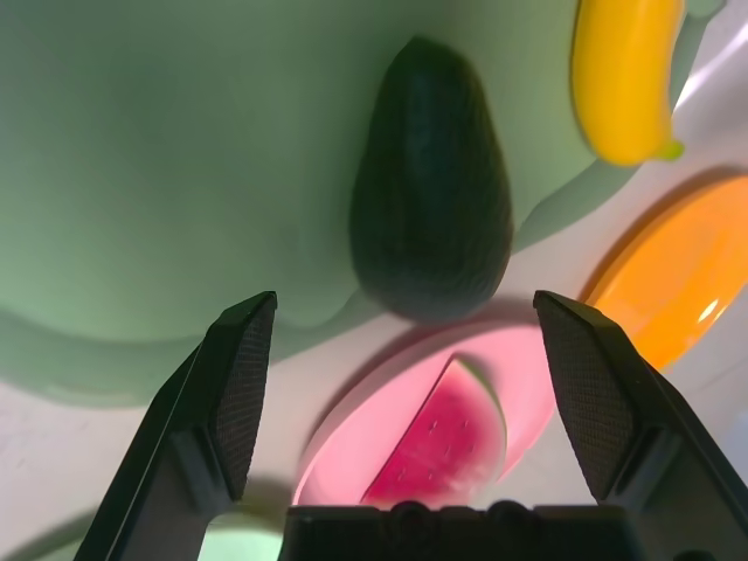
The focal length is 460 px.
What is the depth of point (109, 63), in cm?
13.1
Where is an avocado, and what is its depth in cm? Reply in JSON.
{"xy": [429, 228], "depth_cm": 15.0}
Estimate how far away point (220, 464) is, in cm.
8.1
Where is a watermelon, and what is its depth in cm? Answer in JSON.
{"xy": [450, 450], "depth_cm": 29.1}
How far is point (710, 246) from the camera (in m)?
0.350
